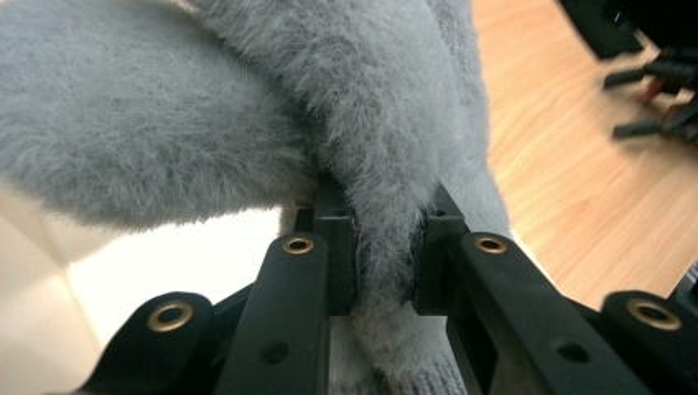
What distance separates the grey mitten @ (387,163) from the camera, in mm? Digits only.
85

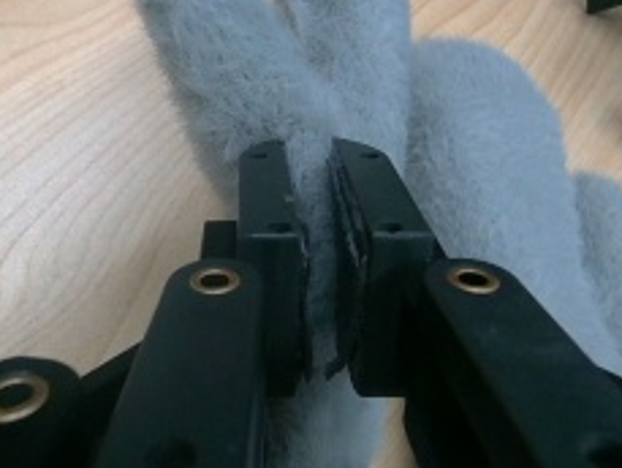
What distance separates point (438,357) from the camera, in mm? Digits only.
75

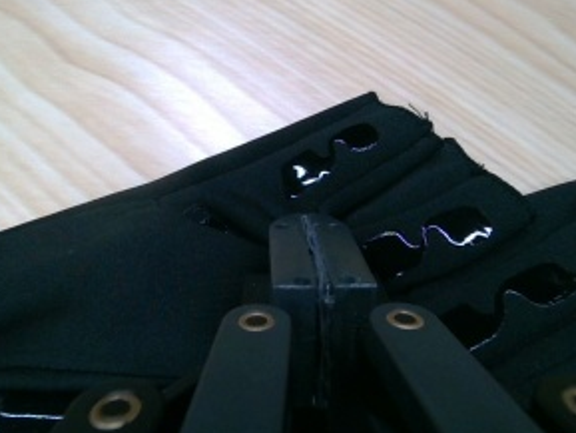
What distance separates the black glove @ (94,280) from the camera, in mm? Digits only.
93

